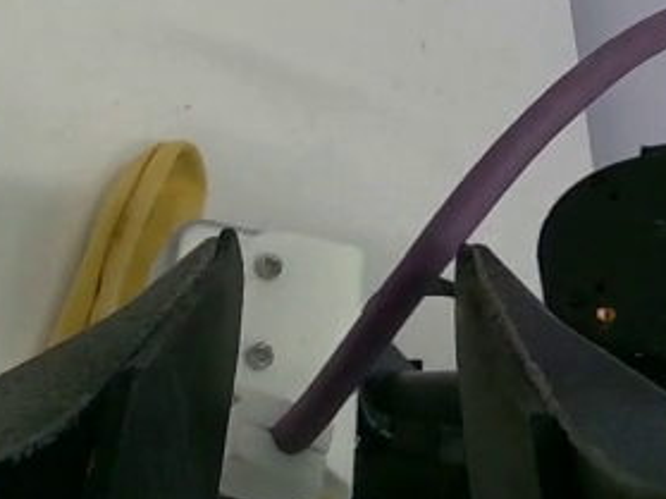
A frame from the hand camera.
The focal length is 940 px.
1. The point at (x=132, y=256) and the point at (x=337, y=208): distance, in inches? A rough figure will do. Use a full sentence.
The straight-line distance between the point at (x=132, y=256) and the point at (x=337, y=208) is 6 inches.
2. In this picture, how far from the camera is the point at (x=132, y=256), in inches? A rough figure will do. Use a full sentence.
The camera sees the point at (x=132, y=256) at a depth of 14 inches.
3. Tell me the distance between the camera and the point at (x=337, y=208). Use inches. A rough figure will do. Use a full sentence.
Looking through the camera, the point at (x=337, y=208) is about 20 inches away.
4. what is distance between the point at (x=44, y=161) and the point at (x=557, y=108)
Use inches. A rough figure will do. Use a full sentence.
Measured in 3D, the distance from the point at (x=44, y=161) to the point at (x=557, y=108) is 10 inches.
